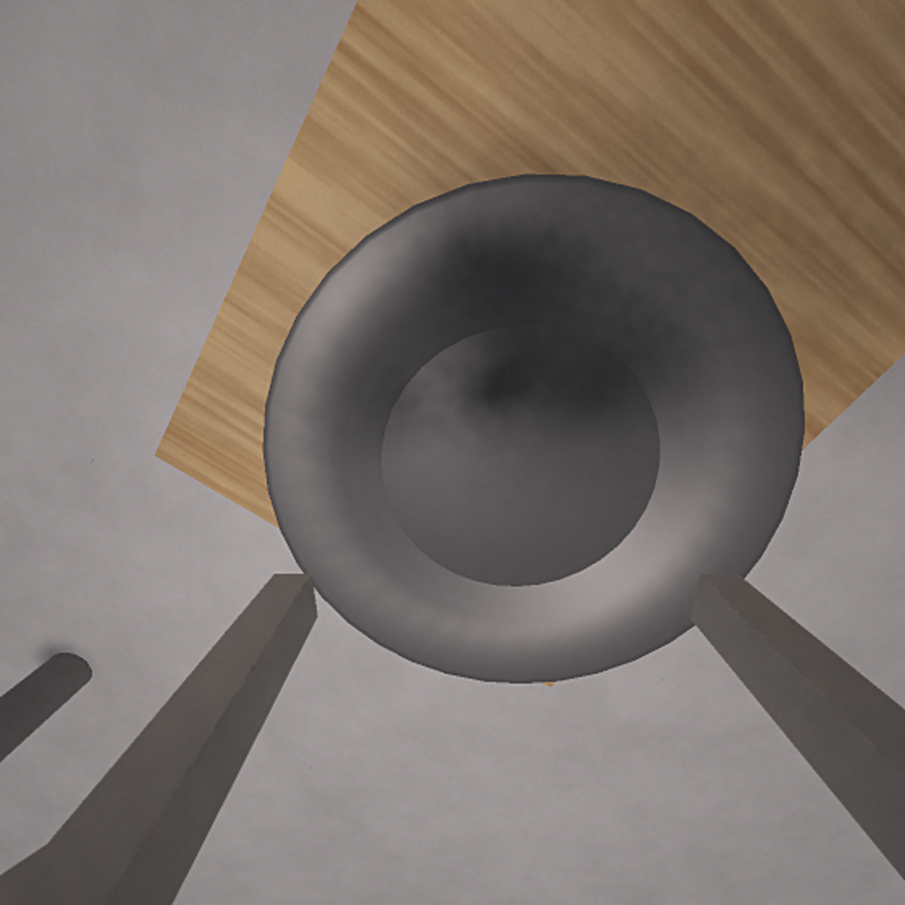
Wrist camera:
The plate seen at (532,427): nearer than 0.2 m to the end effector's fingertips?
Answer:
Yep
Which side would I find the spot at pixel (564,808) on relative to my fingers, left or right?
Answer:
Right
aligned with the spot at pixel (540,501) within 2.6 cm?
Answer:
Nope
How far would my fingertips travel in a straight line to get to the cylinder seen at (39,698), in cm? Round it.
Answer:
Around 33 cm
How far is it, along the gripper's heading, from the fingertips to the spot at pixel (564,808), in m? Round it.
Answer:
Around 0.12 m
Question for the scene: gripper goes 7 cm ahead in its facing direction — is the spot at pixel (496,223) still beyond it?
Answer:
Yep
